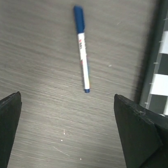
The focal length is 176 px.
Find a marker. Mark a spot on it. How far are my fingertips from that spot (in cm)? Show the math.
Where the fingertips would meet: at (66, 98), depth ≈ 14.9 cm
Marker: at (82, 51), depth ≈ 28.5 cm
Forward = object depth - fingertip depth = 28.5 - 14.9 = 13.6 cm
Right of the fingertips ≈ 2.3 cm
Down from the fingertips ≈ -5.9 cm
Total distance = √(forward² + right² + down²) = √(13.6² + 2.3² + (-5.9)²) = 15.0 cm
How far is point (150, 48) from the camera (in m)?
0.30
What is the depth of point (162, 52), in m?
0.28
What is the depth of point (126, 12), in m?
0.28
